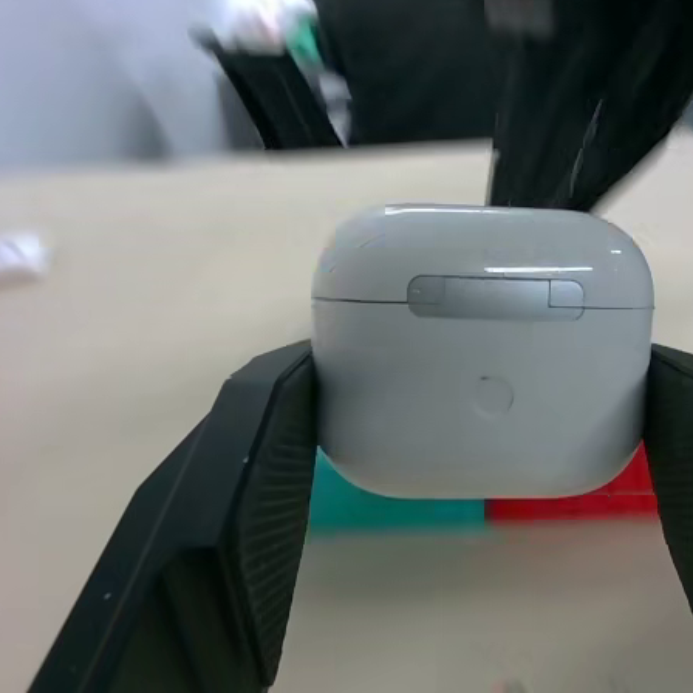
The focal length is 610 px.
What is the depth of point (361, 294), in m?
0.090
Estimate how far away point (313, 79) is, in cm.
93.0
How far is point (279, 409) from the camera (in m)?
0.079
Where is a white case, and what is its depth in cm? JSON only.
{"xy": [481, 350], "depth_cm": 9.0}
